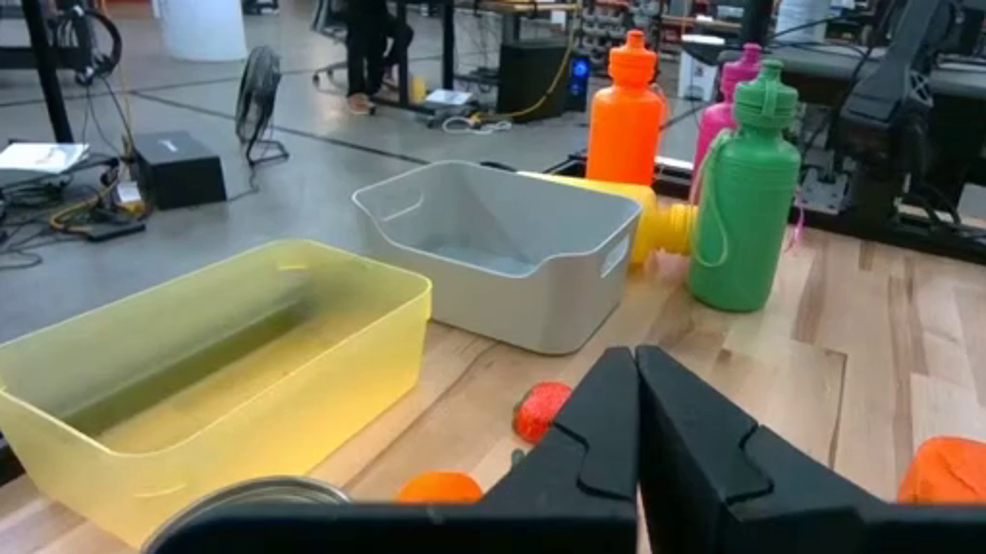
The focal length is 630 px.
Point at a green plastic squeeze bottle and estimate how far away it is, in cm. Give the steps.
Position in the image: (751, 170)
Edge pixels: (717, 308), (778, 63)
Apparent size = √((778 − 717)² + (308 − 63)²) = 252 px
Physical size ≈ 19.5 cm
Depth = focal length × physical size / apparent size = 630 × 19.5 / 252 = 48.8 cm
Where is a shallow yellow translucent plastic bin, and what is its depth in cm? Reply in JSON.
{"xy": [197, 388], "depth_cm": 36.2}
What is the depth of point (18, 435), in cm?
26.6
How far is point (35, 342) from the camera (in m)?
0.29
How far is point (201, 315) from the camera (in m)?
0.36
